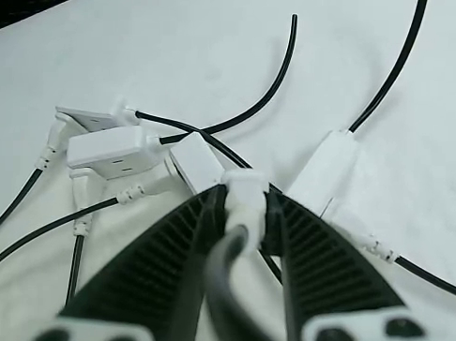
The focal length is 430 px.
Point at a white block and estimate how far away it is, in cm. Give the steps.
Pixel: (195, 160)
Endpoints: (181, 173), (213, 153)
Size in pixels = √((213 - 181)² + (173 - 153)²) = 38 px
Actual size ≈ 2.0 cm
Depth = focal length × actual size / size in pixels = 430 × 2.0 / 38 = 22.6 cm
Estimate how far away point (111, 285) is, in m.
0.091
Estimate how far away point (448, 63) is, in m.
0.247
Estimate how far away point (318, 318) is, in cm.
8.0
